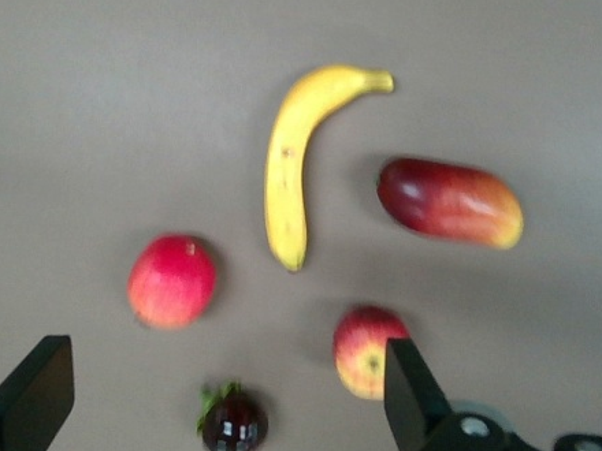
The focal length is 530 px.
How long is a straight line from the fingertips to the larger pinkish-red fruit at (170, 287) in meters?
0.290 metres.

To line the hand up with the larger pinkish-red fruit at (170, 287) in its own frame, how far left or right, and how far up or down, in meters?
Left 0.066 metres; down 0.065 metres.

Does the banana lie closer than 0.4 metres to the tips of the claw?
Yes.

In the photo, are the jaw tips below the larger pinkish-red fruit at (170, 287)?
Yes.

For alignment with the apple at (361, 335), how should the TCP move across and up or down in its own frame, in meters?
Right 0.091 metres; down 0.099 metres.

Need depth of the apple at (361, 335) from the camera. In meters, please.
0.427 metres.

